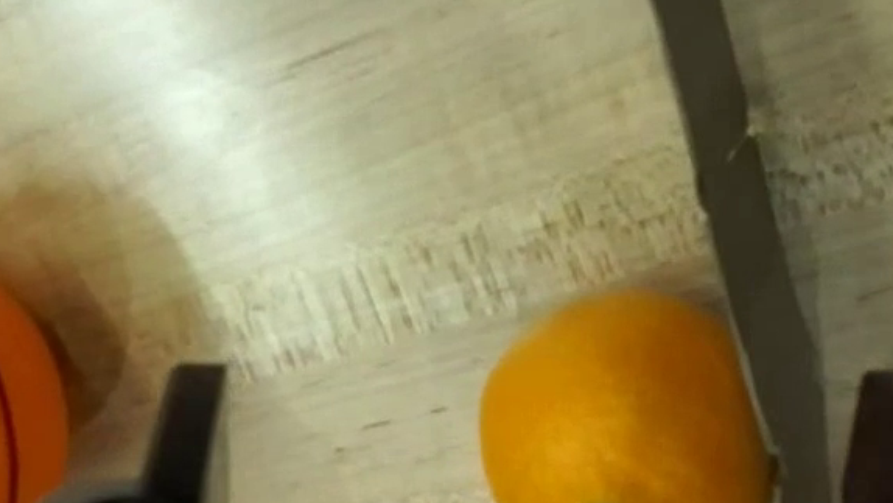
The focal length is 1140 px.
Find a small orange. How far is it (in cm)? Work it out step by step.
Position in the image: (624, 457)
Edges: (490, 487), (751, 406)
Apparent span = √((751 − 490)² + (487 − 406)²) = 273 px
Physical span ≈ 4.8 cm
Depth = focal length × physical span / apparent span = 1140 × 4.8 / 273 = 20.0 cm
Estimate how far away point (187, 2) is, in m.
0.253
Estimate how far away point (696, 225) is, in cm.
22.9
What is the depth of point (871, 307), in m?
0.223
